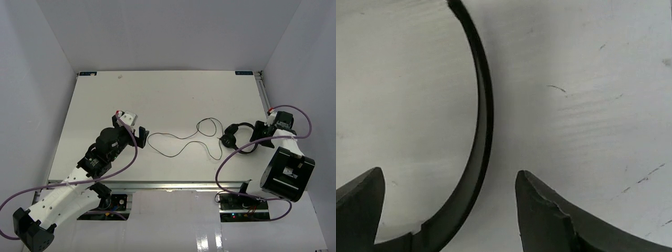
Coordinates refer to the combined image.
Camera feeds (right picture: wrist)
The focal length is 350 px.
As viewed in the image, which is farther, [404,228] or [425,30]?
[404,228]

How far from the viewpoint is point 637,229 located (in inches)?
7.58

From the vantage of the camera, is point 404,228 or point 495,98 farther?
point 404,228

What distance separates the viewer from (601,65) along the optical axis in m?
0.165

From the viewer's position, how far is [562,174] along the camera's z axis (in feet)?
0.599

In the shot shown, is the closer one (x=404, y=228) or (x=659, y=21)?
(x=659, y=21)

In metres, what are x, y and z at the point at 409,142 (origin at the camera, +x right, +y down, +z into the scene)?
(-0.048, 0.008, 0.177)

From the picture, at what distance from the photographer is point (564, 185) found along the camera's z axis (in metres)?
0.185

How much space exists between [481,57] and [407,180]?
0.077m

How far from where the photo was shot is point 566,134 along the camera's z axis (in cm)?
17.5

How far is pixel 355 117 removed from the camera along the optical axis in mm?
173

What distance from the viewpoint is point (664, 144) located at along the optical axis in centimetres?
17.7

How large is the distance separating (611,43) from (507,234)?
112 millimetres

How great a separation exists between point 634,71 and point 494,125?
0.068 meters

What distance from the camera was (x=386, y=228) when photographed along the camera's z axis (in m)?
0.194

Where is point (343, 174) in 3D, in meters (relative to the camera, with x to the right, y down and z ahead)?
(-0.088, 0.027, 0.183)

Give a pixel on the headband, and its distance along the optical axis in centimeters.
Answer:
(480, 81), 16.5 centimeters

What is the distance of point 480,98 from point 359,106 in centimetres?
6.2
